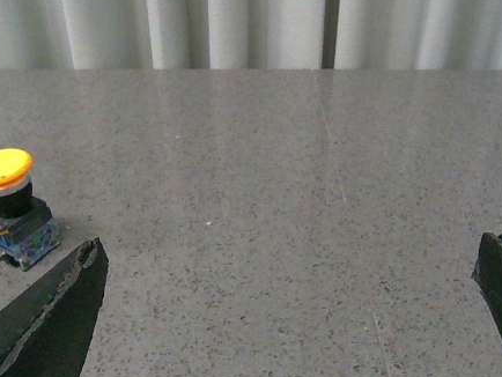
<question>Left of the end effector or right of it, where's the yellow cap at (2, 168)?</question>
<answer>Left</answer>
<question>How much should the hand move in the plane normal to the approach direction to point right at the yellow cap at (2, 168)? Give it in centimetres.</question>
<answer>Left 15.7 centimeters, down 8.5 centimeters</answer>
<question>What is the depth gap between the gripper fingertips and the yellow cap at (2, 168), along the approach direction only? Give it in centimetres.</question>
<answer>About 16.5 centimeters</answer>
